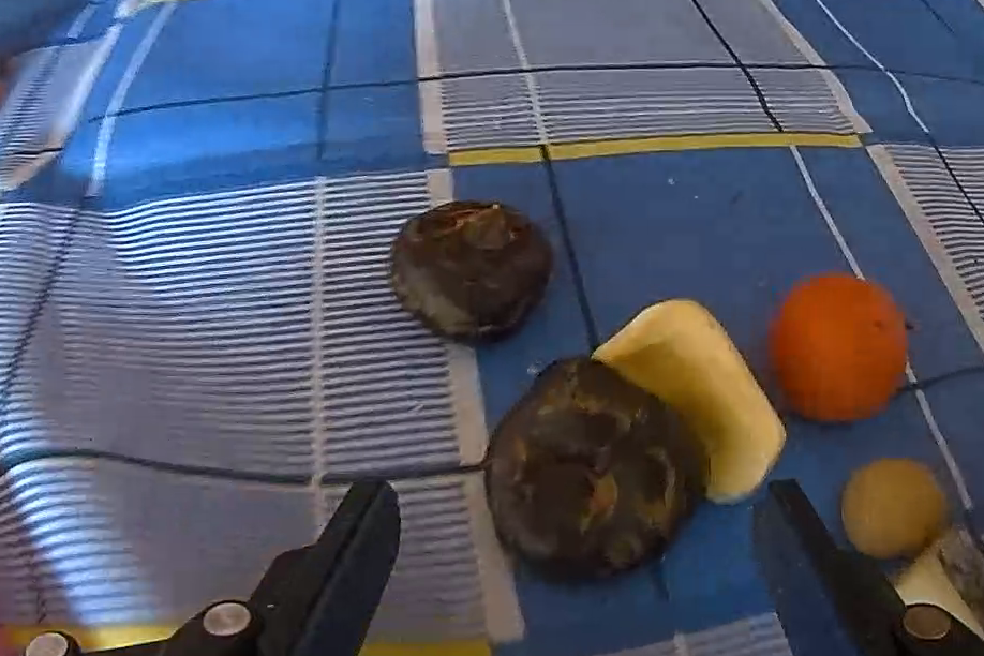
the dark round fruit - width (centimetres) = 4.2
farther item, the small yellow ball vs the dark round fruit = dark round fruit
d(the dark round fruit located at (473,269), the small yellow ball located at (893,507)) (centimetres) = 12.2
